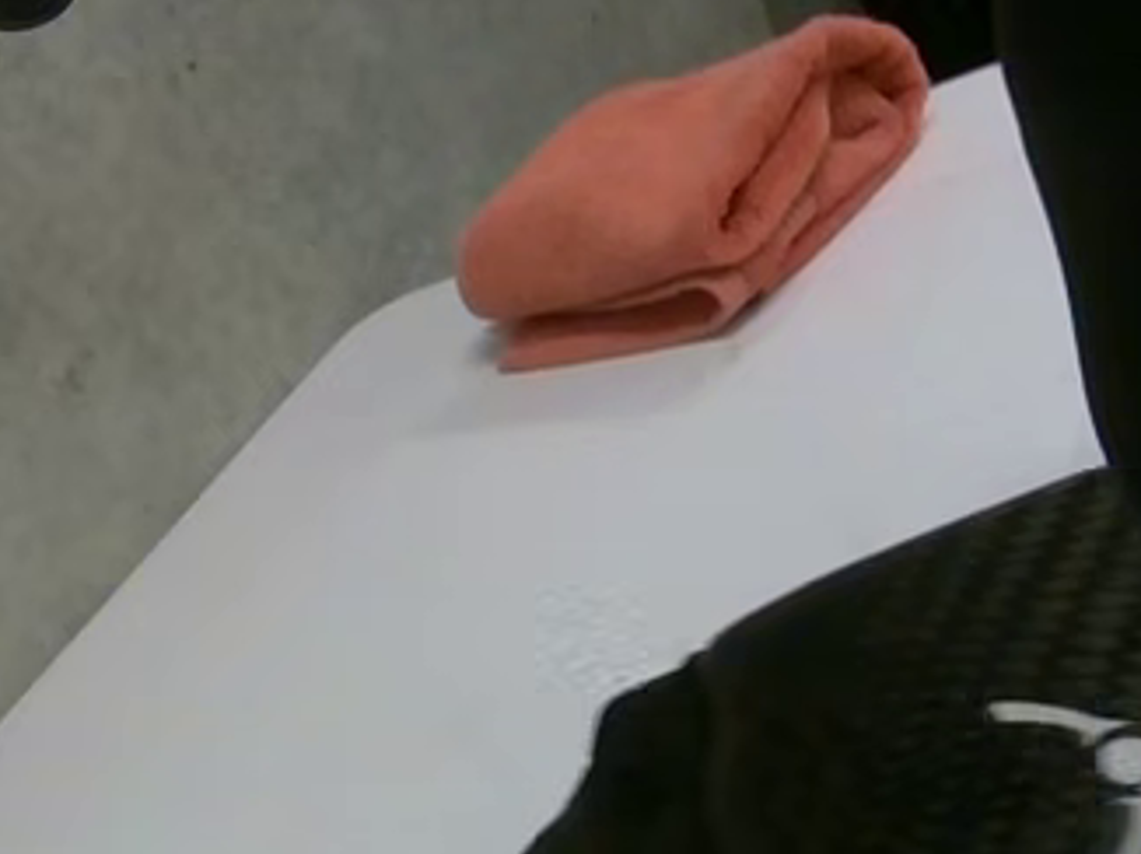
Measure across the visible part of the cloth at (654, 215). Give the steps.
Actual span ≈ 23.5 cm
Opposite edges: (459, 284), (918, 122)
Span in pixels = √((918 - 459)² + (284 - 122)²) = 487 px
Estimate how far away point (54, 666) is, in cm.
74.5
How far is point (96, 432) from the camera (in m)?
0.809
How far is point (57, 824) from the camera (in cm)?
57.2
